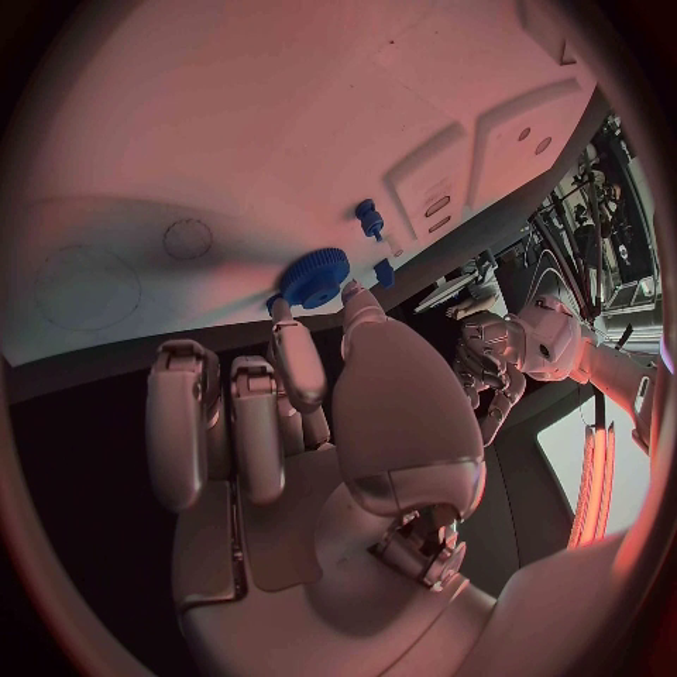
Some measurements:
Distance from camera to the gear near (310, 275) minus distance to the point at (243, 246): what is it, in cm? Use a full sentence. Behind the point at (243, 246), at a greater camera distance, sits the gear near (310, 275), by 4 cm.
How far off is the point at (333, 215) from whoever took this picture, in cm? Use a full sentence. The distance between the lens and the point at (333, 215) is 11 cm.
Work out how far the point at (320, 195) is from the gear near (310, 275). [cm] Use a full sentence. distance from the point at (320, 195) to the gear near (310, 275) is roughly 6 cm
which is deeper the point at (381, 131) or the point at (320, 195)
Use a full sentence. Looking at the point at (381, 131) and the point at (320, 195), the one further back is the point at (320, 195).
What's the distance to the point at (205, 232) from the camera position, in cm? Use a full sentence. The depth of the point at (205, 232) is 7 cm.
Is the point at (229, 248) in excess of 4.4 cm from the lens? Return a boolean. True
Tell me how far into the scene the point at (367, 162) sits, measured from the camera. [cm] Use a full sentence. From the viewpoint of this photo, the point at (367, 162) is 8 cm away.
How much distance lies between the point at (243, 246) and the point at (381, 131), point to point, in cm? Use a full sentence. The distance separating the point at (243, 246) and the point at (381, 131) is roughly 8 cm.
